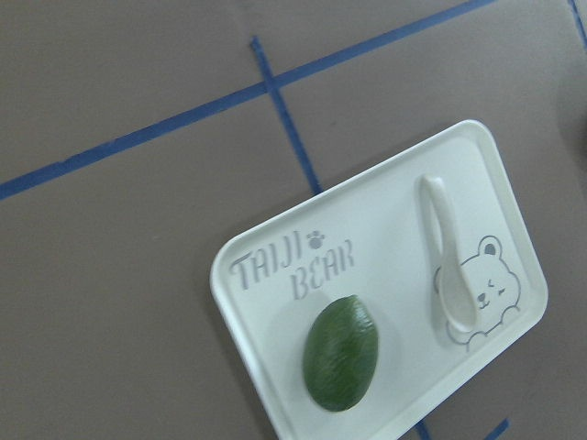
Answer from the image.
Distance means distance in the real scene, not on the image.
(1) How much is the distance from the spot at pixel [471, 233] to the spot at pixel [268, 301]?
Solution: 8.7 in.
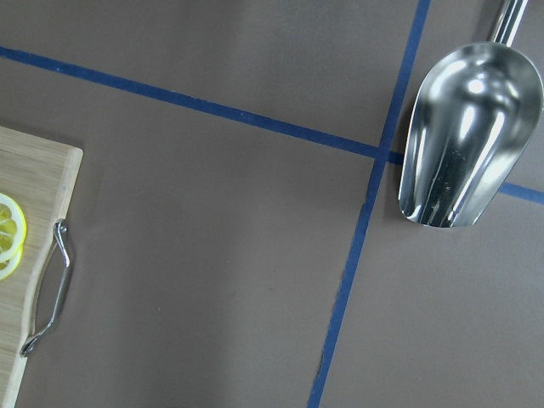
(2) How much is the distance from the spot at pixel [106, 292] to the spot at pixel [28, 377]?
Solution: 4.0 in.
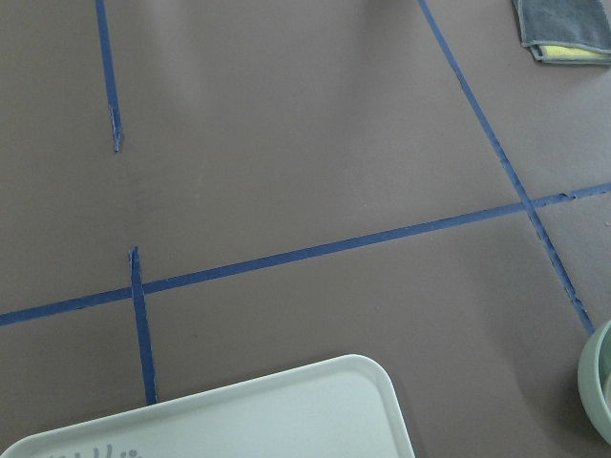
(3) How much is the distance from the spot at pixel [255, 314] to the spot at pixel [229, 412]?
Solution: 3.2 in.
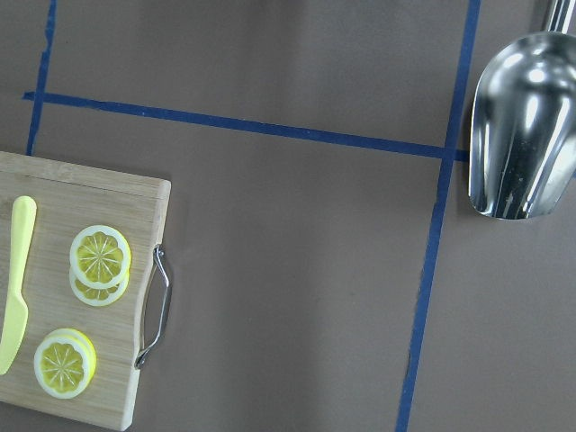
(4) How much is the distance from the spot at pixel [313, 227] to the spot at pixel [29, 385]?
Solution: 12.4 in.
